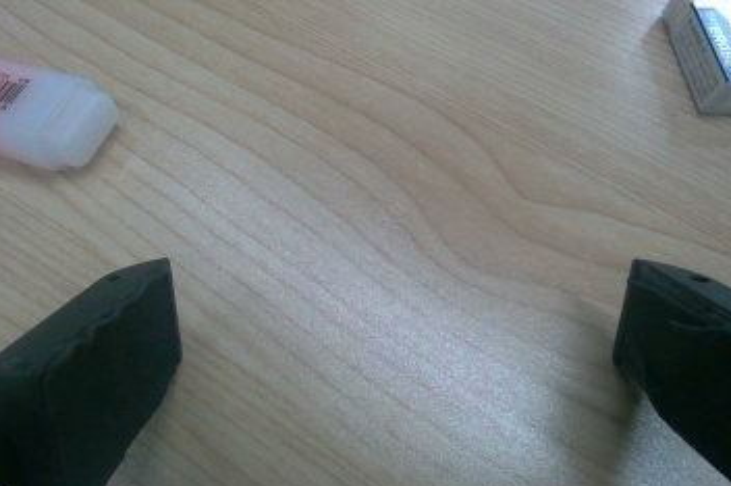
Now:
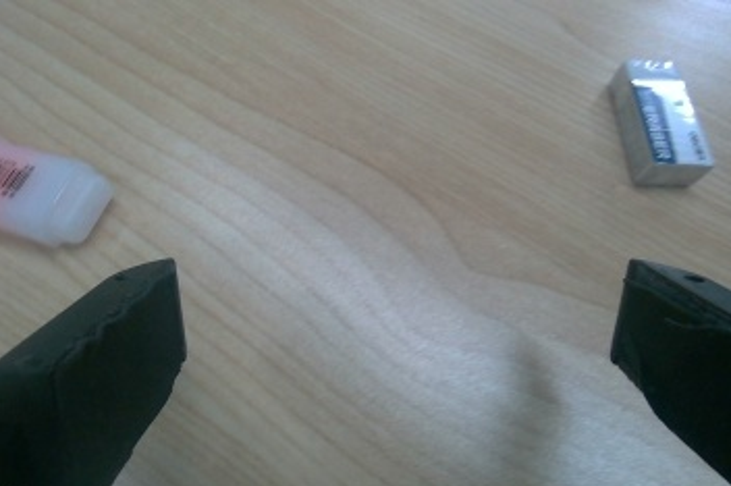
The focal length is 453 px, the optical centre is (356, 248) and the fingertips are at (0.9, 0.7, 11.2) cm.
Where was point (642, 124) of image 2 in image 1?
[708, 45]
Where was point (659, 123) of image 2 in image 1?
[727, 43]
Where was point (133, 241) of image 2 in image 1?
[142, 169]
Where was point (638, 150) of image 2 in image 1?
[704, 74]
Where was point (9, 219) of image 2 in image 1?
out of view
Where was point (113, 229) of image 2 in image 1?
[118, 156]
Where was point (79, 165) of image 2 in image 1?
[81, 80]
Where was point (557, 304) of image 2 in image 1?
[624, 233]
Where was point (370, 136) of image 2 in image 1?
[404, 64]
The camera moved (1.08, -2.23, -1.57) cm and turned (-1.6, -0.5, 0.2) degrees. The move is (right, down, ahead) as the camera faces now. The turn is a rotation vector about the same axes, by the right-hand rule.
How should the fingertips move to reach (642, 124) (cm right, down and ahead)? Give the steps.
Same point in image 1: (708, 45)
Lens distortion: small
Without the rotation = (708, 45) rotated by (1.6, 0.5, -0.2) degrees = (718, 27)
Disparity in y = 27 - 124 = -97 px
Pixels from centre = 27 - 248 = -221 px
Depth = (focal length * move down - pixels from centre * move ahead) / disparity = (453 * (-2.23) - (-221) * (-1.57)) / (-97) = (-1010.19 - 346.97) / (-97) = -1357.16 / (-97) = 14.0 cm
Right of the camera = (x - centre x) * depth / focal length = (642 - 356) * 14.0 / 453 = 8.8 cm
Down from the camera = (y - centre y) * depth / focal length = (124 - 248) * 14.0 / 453 = -3.8 cm
From the fingertips = (right, down, depth) - fingertips = (8.8, -3.8, 14.0) - (0.9, 0.7, 11.2) = (7.9, -4.5, 2.8) cm
Would the fingertips close on that exact spot? no
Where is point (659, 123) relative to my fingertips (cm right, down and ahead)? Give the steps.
Same point in image 1: (727, 43)
Lens distortion: small
Without the rotation = (727, 43) rotated by (1.6, 0.5, -0.2) degrees = (738, 25)
Disparity in y = 25 - 123 = -98 px
Pixels from centre = 25 - 248 = -223 px
Depth = (focal length * move down - pixels from centre * move ahead) / disparity = (453 * (-2.23) - (-223) * (-1.57)) / (-98) = (-1010.19 - 350.11) / (-98) = -1360.3 / (-98) = 13.9 cm
Right of the camera = (x - centre x) * depth / focal length = (659 - 356) * 13.9 / 453 = 9.3 cm
Down from the camera = (y - centre y) * depth / focal length = (123 - 248) * 13.9 / 453 = -3.8 cm
From the fingertips = (right, down, depth) - fingertips = (9.3, -3.8, 13.9) - (0.9, 0.7, 11.2) = (8.4, -4.5, 2.7) cm
Would the fingertips close on that exact spot? no
